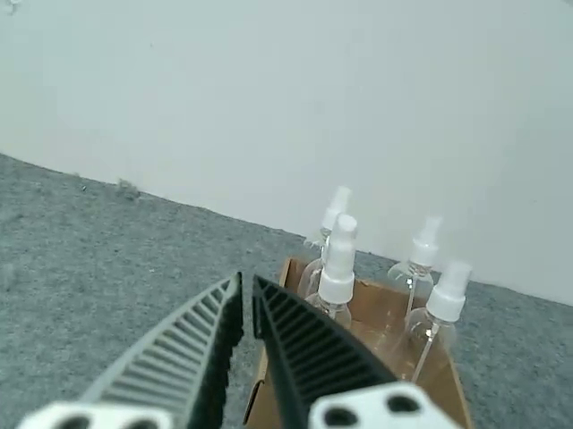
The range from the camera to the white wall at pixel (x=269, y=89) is 0.541 metres.
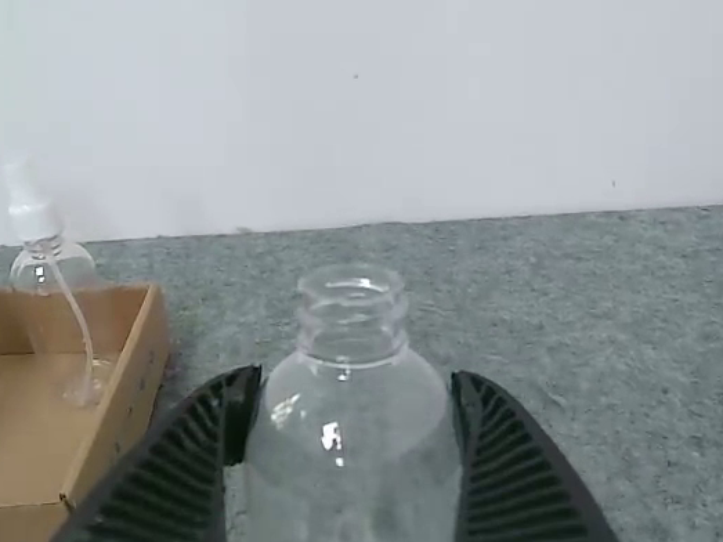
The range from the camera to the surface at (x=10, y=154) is 0.467 metres.
